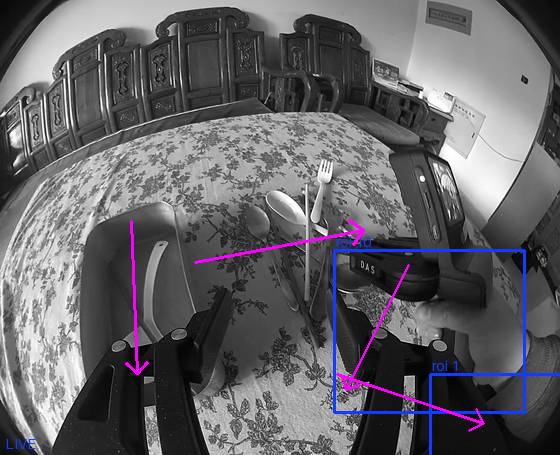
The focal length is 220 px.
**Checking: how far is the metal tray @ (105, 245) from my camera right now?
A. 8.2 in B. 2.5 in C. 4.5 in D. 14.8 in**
A. 8.2 in

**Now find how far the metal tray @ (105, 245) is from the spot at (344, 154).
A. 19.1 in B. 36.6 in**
A. 19.1 in

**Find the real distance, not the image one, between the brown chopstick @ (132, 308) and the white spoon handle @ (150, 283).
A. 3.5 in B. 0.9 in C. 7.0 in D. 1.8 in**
D. 1.8 in

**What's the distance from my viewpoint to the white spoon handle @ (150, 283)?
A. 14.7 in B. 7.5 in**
B. 7.5 in

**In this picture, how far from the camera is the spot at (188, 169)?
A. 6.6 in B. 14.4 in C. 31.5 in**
B. 14.4 in

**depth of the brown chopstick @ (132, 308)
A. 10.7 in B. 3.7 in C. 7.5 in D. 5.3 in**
C. 7.5 in

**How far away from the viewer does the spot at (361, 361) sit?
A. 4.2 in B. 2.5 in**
B. 2.5 in

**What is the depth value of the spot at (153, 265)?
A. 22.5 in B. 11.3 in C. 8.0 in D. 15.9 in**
C. 8.0 in

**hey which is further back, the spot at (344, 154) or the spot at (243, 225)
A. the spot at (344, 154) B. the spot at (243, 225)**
A. the spot at (344, 154)

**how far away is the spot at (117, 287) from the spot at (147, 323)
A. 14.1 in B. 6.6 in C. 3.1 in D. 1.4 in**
C. 3.1 in

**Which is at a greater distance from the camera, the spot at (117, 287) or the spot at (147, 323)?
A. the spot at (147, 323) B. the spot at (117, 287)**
B. the spot at (117, 287)

